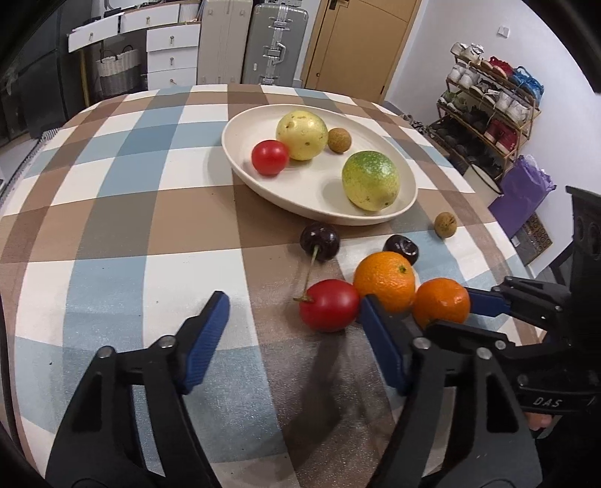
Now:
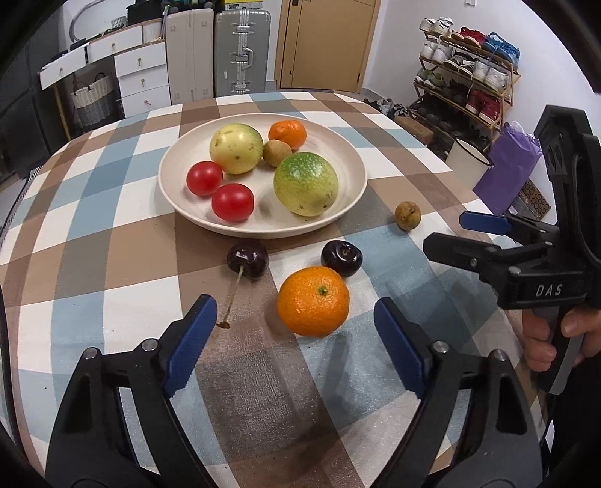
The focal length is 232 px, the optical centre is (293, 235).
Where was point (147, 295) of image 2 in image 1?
[202, 265]
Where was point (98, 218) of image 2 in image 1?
[139, 178]
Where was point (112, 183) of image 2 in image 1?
[156, 147]
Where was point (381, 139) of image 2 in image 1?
[416, 153]
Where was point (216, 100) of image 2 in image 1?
[261, 87]
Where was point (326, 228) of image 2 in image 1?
[383, 224]
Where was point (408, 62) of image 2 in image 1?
[433, 83]
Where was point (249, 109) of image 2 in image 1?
[296, 101]
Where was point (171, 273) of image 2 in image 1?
[232, 245]
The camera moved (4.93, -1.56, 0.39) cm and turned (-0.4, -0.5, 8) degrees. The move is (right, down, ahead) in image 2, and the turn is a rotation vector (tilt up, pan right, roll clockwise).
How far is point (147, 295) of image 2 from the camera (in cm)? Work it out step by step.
Match in image 1: (202, 265)
Lens distortion: too large to triangulate
Depth by eye ≈ 13.4 cm
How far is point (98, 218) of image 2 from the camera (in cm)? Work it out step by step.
Match in image 1: (139, 178)
Lens distortion: too large to triangulate
Depth by eye ≈ 16.8 cm
